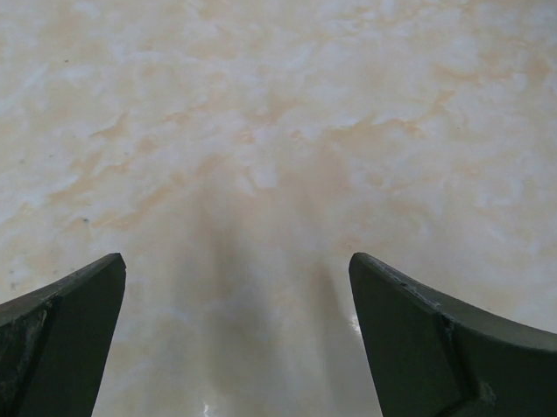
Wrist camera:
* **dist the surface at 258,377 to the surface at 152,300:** 6.6 cm
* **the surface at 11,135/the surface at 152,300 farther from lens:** the surface at 11,135
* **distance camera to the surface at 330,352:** 18.0 cm
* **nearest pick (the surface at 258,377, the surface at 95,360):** the surface at 95,360
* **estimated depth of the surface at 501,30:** 24.3 cm
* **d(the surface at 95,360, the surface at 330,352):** 10.7 cm
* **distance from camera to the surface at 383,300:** 11.9 cm
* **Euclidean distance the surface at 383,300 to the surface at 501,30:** 21.3 cm
